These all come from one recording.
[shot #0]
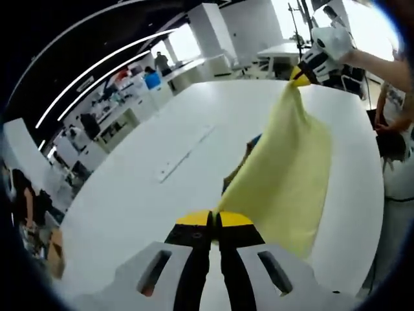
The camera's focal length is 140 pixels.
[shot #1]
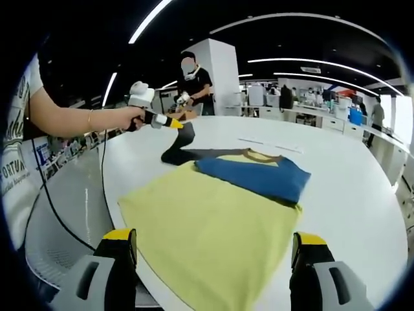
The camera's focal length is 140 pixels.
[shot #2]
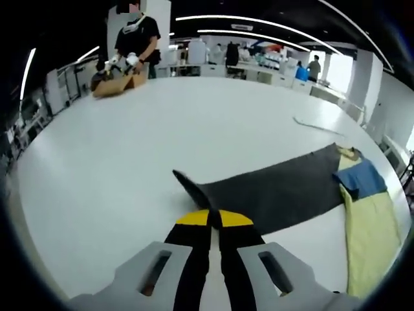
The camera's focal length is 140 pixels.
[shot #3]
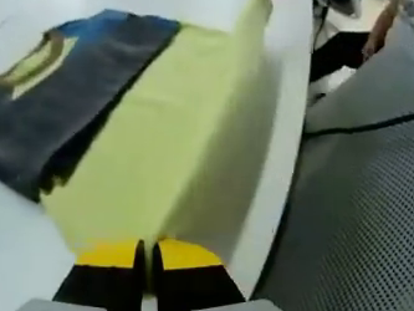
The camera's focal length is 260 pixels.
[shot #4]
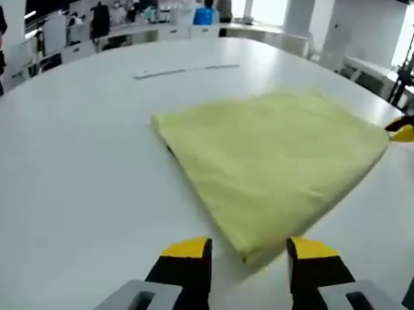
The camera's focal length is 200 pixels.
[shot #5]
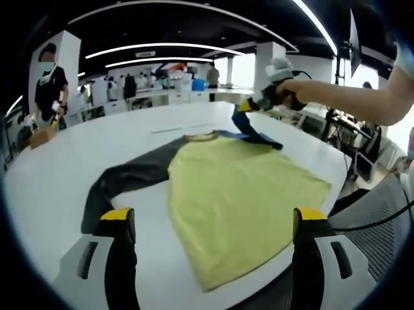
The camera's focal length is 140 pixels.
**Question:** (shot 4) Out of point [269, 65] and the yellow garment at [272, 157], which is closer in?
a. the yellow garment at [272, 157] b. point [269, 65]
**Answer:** a

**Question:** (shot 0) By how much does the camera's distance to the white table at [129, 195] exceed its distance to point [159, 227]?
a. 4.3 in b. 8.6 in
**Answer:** a

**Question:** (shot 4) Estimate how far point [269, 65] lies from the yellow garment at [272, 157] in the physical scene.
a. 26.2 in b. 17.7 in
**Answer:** b

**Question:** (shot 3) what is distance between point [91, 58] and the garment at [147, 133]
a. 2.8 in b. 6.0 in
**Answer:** b

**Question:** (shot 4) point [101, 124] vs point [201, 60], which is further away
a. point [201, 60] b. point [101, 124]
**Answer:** a

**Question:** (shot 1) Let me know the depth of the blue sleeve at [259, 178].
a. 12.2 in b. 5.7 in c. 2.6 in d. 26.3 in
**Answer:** a

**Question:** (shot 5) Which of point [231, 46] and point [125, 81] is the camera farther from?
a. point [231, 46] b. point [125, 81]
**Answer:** a

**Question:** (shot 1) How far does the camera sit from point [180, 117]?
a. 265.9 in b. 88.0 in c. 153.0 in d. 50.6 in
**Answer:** d

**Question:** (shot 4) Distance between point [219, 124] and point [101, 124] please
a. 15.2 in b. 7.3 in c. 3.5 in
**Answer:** b

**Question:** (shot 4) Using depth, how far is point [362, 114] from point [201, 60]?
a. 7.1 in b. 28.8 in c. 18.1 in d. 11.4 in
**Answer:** c

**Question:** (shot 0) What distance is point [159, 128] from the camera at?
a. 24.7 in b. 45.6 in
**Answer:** a

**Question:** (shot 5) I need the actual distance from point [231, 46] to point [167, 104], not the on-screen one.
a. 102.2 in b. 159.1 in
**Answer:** b

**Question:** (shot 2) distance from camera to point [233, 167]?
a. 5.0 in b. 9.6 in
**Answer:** b

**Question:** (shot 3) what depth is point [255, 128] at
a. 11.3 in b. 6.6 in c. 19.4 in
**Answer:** a

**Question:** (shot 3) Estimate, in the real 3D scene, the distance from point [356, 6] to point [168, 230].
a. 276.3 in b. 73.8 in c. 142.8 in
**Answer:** b

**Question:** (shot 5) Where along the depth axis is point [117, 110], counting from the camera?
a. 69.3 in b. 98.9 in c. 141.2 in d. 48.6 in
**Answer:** a

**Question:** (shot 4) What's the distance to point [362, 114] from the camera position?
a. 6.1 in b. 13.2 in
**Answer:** b

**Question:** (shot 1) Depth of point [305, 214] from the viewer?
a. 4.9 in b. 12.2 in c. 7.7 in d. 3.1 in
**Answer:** c

